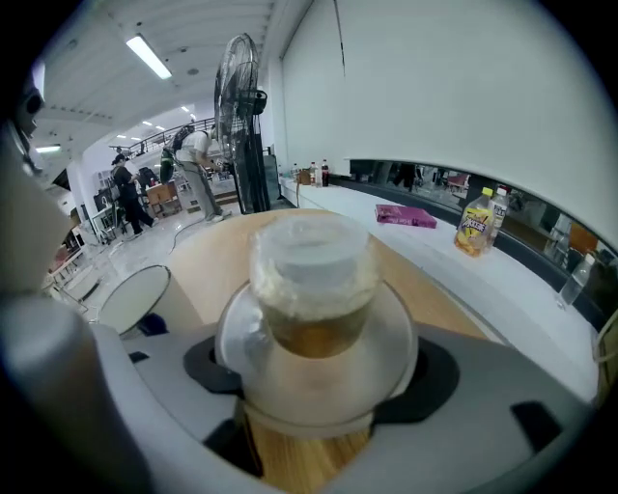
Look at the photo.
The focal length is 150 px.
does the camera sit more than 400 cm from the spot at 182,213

no

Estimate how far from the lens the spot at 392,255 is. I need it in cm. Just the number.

24.6

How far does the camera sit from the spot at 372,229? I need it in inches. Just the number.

23.5

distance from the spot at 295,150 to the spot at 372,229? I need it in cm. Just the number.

189.1

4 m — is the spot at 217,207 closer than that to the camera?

yes

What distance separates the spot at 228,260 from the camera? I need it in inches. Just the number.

10.3

